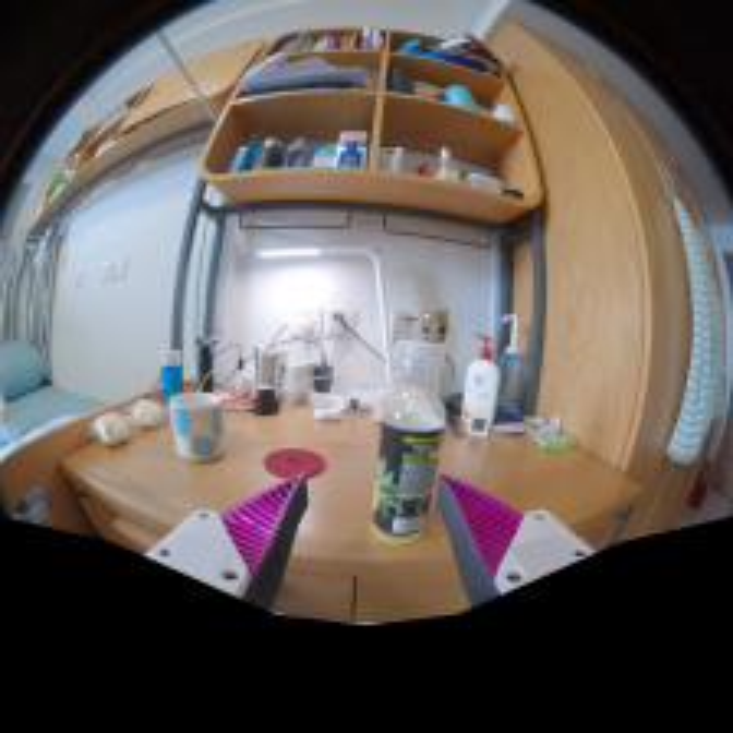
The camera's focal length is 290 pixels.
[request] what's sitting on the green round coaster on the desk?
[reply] Nothing, and the coaster is red.
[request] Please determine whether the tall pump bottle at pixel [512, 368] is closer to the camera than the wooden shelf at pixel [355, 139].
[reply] no
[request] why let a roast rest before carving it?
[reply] Resting lets the juices settle back into the meat so fewer run out when you cut it.
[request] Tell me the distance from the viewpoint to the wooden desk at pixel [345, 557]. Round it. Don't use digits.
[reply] twenty-one centimetres
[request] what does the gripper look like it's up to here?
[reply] It seems to be lining up to grab the clear bottle with the dark label.
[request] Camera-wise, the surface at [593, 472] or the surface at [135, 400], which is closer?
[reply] the surface at [593, 472]
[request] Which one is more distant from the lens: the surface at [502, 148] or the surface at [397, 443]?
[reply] the surface at [502, 148]
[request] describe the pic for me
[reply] A fisheye view of a dorm-style room with two gripper fingers in front of a cluttered workspace, shelves above, a wardrobe on the right and bedding on the left.
